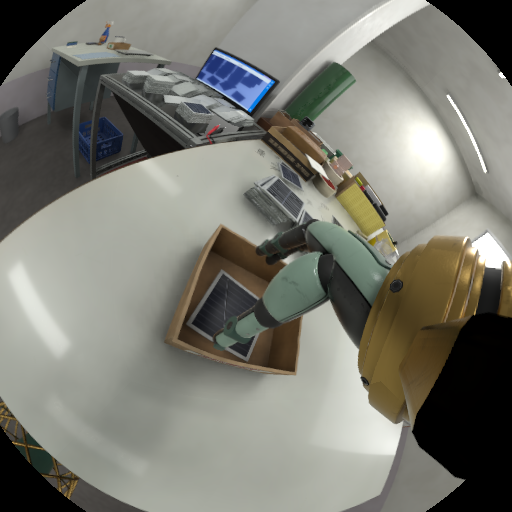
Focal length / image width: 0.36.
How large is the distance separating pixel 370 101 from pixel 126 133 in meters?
3.190

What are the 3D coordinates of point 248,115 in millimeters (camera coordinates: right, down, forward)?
(-32, -602, 634)

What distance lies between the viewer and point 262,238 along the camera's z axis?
297 millimetres

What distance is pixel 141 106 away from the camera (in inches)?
13.33

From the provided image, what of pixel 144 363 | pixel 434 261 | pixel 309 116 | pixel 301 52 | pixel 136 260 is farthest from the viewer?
pixel 309 116

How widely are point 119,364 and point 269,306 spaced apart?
0.489 feet

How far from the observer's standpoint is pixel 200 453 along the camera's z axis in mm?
102

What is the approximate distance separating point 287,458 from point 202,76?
4.065 ft

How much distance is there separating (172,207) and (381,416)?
66.1cm

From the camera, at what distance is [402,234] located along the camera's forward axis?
8.893 ft

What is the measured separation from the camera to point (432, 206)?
2.115 metres

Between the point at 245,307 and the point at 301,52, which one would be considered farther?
the point at 301,52

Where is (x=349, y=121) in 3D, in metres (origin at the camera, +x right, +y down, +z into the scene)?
(1.442, -2.074, 2.066)

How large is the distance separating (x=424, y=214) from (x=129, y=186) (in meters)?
3.859

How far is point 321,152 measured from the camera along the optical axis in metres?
0.645

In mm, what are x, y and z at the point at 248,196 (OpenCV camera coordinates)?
(-13, -105, 315)

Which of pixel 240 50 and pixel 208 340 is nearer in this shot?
pixel 208 340

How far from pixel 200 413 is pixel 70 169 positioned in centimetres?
156.9

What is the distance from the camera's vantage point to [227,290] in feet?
0.690

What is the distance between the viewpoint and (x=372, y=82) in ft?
4.818

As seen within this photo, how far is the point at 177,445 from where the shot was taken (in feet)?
0.320

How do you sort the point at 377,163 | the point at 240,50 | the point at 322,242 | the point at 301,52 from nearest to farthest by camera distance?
1. the point at 322,242
2. the point at 301,52
3. the point at 240,50
4. the point at 377,163

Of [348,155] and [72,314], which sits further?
[348,155]
